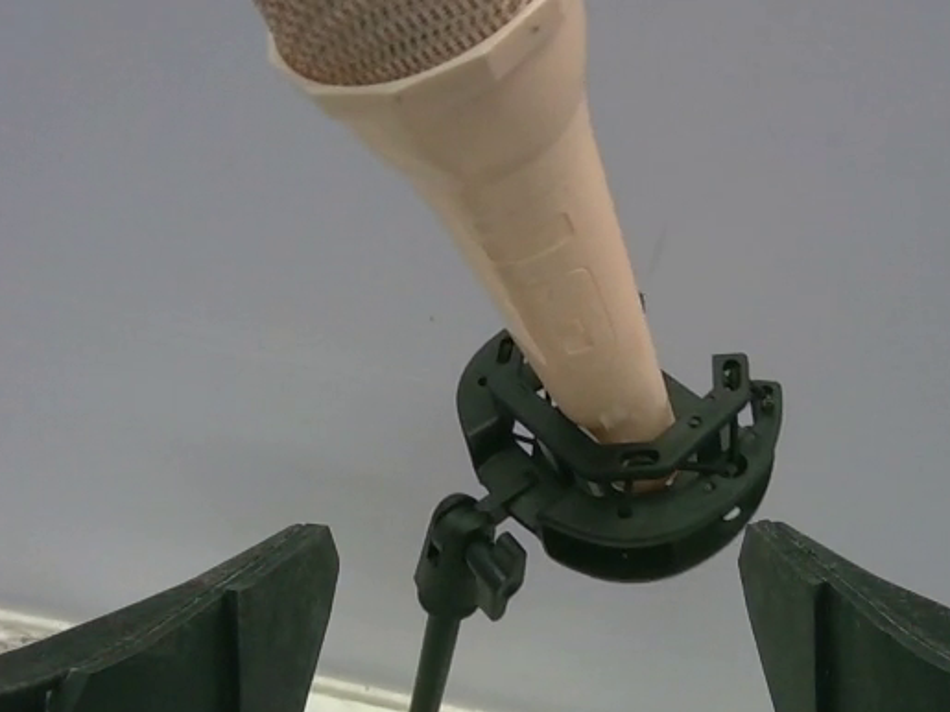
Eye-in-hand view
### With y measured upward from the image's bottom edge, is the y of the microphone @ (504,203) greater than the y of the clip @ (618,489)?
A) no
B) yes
B

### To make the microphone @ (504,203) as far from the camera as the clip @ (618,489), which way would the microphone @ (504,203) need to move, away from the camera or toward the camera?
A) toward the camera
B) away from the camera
B

